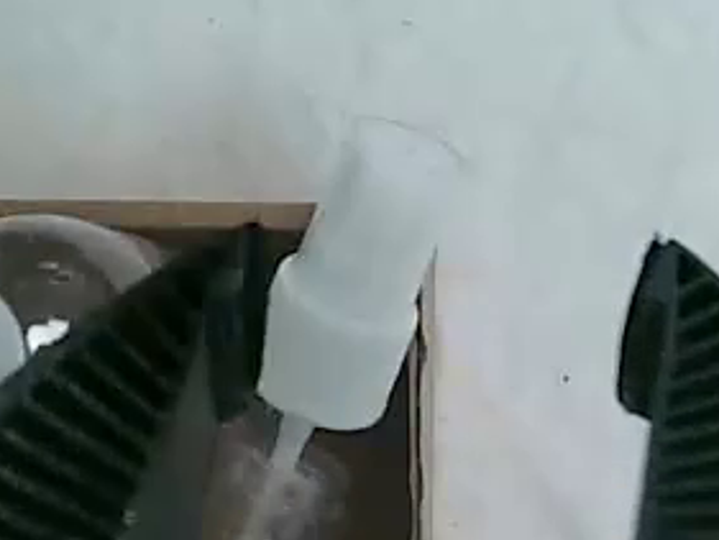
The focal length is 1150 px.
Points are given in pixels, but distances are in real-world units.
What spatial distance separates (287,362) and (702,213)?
0.359ft

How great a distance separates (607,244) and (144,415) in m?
0.137

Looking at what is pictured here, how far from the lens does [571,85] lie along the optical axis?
23.2 cm

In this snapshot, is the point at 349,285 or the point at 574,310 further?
the point at 574,310

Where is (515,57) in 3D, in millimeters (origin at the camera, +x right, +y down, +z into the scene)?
(32, -44, 234)

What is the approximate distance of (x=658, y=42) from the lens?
0.755ft

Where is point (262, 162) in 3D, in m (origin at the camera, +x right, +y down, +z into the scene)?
(-0.020, -0.022, 0.240)

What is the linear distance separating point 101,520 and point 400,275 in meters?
0.057

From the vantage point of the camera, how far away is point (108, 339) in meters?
0.115

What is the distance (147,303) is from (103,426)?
0.019 metres

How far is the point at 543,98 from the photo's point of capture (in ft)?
0.763

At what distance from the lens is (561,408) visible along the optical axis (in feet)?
0.738

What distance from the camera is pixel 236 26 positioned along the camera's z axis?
0.245 meters

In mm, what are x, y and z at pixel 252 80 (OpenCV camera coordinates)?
(-23, -40, 243)

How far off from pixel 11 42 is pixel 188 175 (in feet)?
0.172

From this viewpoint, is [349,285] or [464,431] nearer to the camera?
[349,285]

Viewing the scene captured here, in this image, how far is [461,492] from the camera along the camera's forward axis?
22.6cm

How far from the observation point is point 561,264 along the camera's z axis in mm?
228

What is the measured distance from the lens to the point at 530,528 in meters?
0.224
